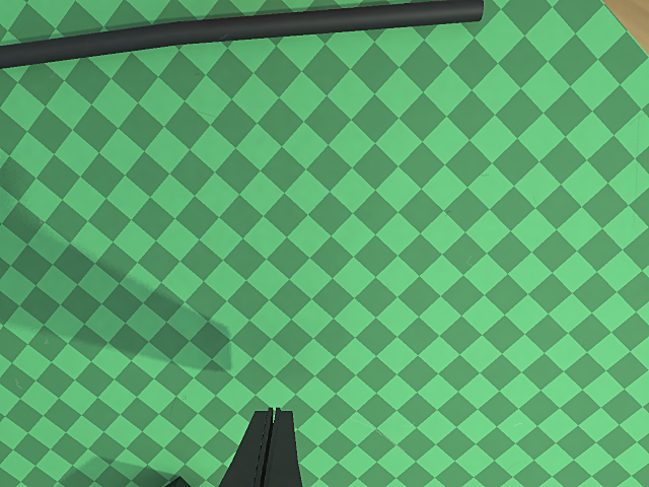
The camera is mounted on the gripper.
Is the surface at column 370, row 476 leftward or rightward of the gripper? Answer in JSON.

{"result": "right"}

Please estimate how far the surface at column 370, row 476 lies ahead of the gripper tips along its pointing axis. [centimeters] No need to be exact. Answer in JSON.

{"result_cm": 2}

what in-plane offset gets the end effector aligned with the surface at column 589, row 253 in the wrist cam view
[centimeters] No need to be exact. Answer in JSON. Positive means right and down.

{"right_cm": 8, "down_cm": -4}

